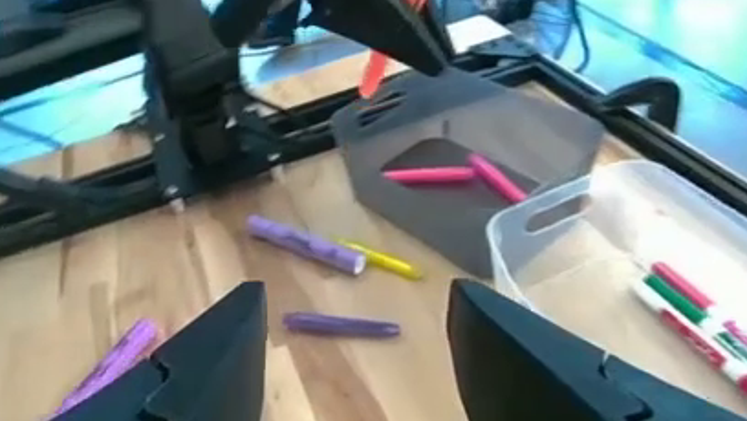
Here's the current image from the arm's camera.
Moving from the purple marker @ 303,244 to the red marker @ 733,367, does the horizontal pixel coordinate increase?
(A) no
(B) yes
(B)
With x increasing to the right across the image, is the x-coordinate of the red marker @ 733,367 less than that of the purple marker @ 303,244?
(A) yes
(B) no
(B)
